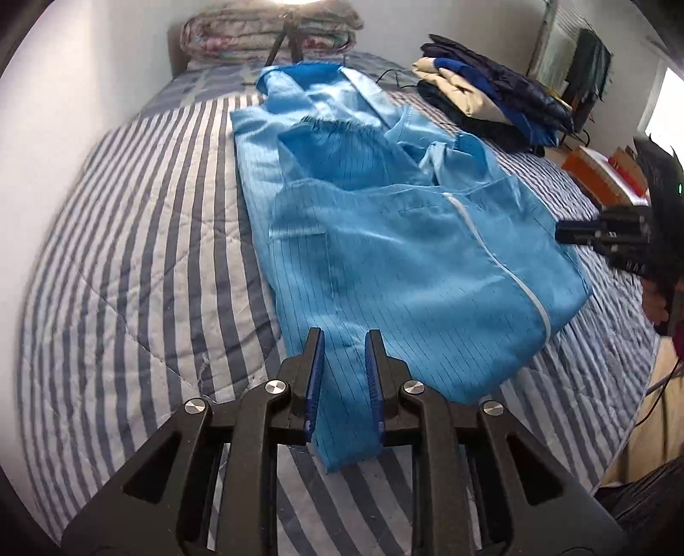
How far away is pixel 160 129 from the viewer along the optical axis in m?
0.321

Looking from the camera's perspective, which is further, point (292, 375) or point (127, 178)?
point (127, 178)

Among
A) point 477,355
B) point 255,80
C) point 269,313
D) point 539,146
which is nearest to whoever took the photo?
point 477,355

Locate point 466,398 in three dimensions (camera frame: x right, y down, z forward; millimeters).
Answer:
(68, 70, 121)

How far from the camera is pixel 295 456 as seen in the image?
118 mm

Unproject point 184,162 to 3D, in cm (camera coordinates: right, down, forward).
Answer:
(-19.3, -13.3, 26.0)

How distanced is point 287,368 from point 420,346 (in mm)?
78

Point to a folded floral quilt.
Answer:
(269, 34)

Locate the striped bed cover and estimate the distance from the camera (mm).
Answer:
(128,265), 169 mm

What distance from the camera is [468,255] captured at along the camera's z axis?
0.591 feet

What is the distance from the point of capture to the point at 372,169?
22.8cm

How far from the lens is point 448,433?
0.180 ft

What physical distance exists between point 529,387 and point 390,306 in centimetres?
13.5

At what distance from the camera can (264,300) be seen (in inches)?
6.76

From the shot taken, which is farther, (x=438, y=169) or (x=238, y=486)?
(x=438, y=169)

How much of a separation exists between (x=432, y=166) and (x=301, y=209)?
0.166 meters

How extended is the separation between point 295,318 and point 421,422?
0.095 metres

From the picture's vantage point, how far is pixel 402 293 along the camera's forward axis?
15.7 cm

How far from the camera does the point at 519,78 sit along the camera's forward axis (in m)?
0.307

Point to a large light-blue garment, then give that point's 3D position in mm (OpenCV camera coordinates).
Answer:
[384,239], at (28, -22, 174)
